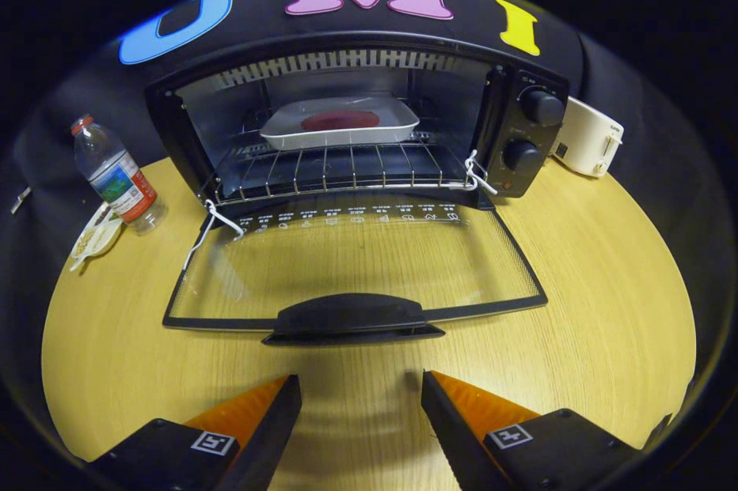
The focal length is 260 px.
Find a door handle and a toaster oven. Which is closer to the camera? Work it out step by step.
Door handle: pixel (353, 318), depth ≈ 14.3 cm
Toaster oven: pixel (353, 123), depth ≈ 20.8 cm
Depths: 14.3 < 20.8
Answer: door handle
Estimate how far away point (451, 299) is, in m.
0.190
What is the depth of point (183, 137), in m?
0.141
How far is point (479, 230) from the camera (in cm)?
22.6
